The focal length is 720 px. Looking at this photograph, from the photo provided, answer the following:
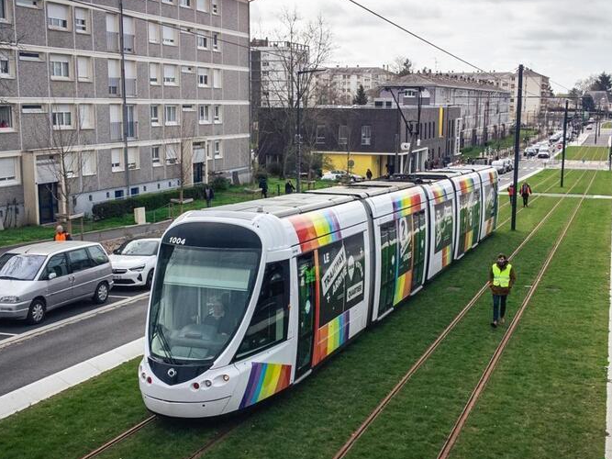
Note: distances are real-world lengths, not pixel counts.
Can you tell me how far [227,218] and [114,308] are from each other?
910cm

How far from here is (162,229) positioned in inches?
1285

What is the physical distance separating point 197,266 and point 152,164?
3571cm

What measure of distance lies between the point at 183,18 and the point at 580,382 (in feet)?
131

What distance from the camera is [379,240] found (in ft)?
49.9

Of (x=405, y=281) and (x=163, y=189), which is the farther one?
(x=163, y=189)

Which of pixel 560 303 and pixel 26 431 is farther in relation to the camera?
pixel 560 303

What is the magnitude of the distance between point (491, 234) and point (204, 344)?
73.8 feet

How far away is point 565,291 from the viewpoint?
64.5ft

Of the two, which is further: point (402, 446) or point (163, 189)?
point (163, 189)

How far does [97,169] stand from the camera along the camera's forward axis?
133 ft

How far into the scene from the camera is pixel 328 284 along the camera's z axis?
1237 cm

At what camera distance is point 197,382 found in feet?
32.4

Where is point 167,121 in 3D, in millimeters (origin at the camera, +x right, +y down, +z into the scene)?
(-8864, -6899, 46160)

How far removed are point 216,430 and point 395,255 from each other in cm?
724

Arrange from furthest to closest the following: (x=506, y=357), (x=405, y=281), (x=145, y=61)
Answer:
(x=145, y=61) > (x=405, y=281) > (x=506, y=357)

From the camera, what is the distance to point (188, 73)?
47834mm

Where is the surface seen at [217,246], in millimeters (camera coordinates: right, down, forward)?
(-1308, 253, 10684)

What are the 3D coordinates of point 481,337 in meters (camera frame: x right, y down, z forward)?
(3.72, 2.29, 15.13)

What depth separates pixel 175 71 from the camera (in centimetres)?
4647

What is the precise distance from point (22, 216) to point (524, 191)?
89.0 feet

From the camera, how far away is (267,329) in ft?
34.5

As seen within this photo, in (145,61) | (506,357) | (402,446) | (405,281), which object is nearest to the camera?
(402,446)
